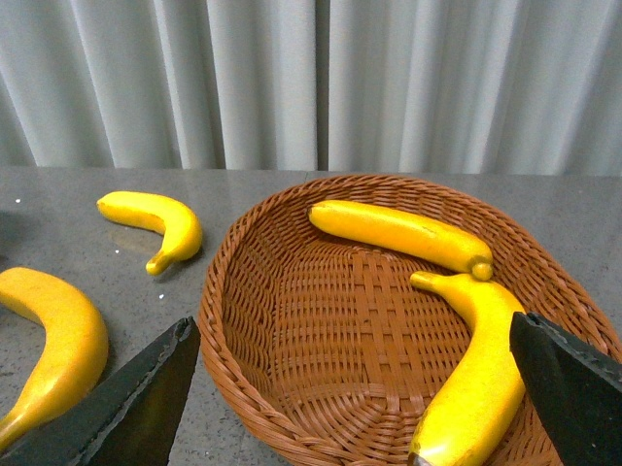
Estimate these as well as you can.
Measure the width of the smooth bright-yellow banana at (422, 237) from the image. [meters] Leave out the unit.
Answer:
0.039
Compute the norm of the vector from the brown woven wicker basket at (328, 354) to the smooth bright-yellow banana at (422, 237). [meters] Leave out the unit.
Answer:
0.149
For my depth test, please say which of the smooth bright-yellow banana at (422, 237) and the brown woven wicker basket at (328, 354) is the farther object.
Answer:
smooth bright-yellow banana
